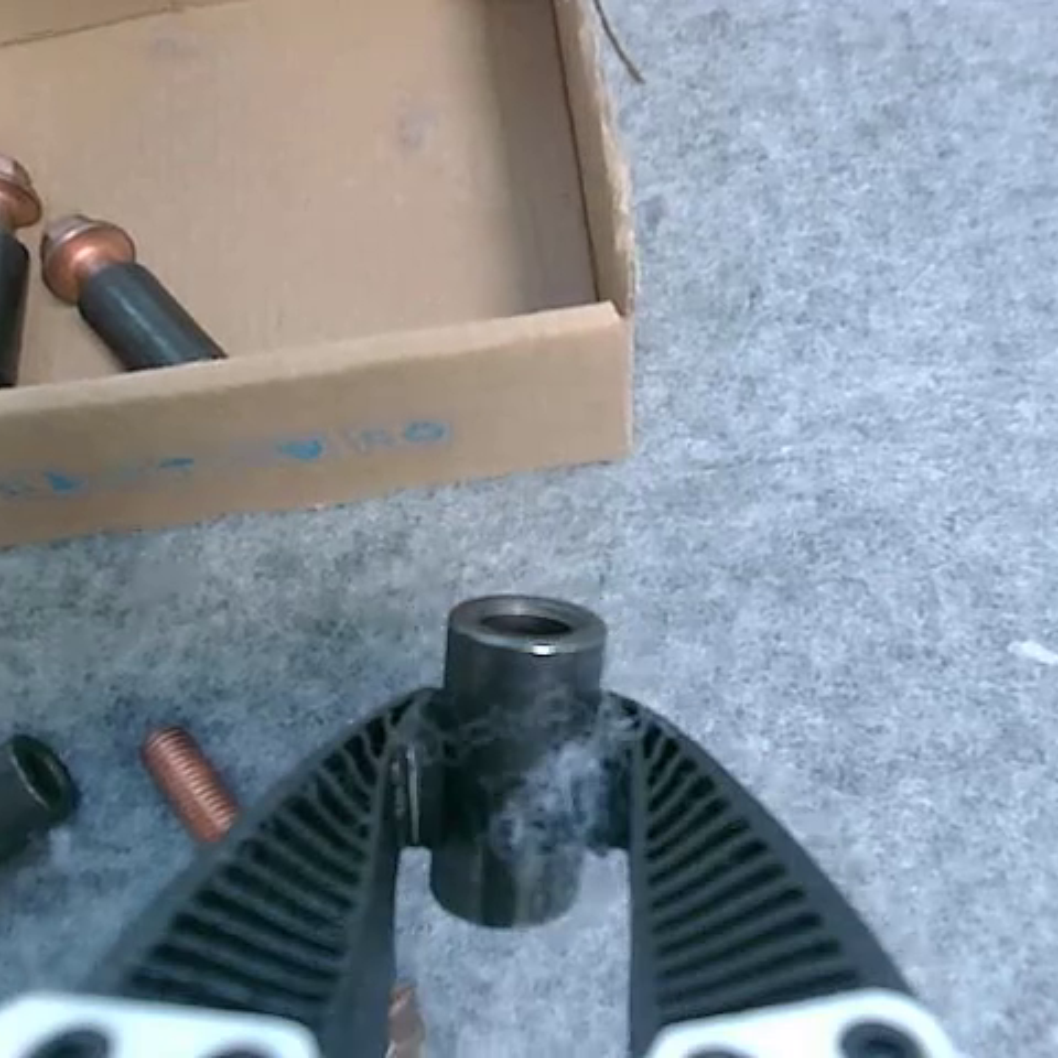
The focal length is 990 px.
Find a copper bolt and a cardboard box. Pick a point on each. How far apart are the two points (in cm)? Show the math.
Copper bolt: pixel (78, 243), depth ≈ 21.4 cm
Cardboard box: pixel (378, 192), depth ≈ 23.2 cm
Offset across the image ≈ 6.3 cm
Depth offset = 23.2 - 21.4 = 1.8 cm
Distance = √(offset across the image² + depth offset²) = √(6.3² + 1.8²) = 6.6 cm
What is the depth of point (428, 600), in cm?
19.8
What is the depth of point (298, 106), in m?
0.24
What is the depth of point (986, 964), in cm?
16.7
